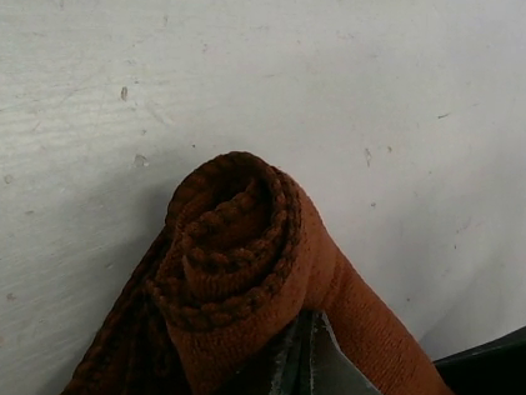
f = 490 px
Work out how far left or right the rust-brown towel at pixel (244, 255) is from the claw.
Answer: left: 1.3 cm
the depth at the rust-brown towel at pixel (244, 255)?
Answer: about 11.6 cm
